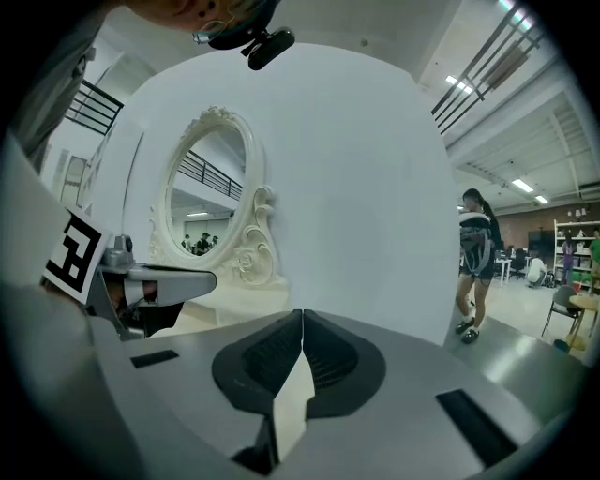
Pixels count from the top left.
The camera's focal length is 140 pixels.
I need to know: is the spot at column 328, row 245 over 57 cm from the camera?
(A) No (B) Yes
A
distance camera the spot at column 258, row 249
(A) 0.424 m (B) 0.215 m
A
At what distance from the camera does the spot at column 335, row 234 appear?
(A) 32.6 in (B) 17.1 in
B
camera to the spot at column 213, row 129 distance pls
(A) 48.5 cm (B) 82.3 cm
A
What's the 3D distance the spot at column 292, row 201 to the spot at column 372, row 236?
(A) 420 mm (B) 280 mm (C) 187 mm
B
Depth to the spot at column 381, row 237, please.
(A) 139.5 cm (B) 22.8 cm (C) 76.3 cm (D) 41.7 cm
D
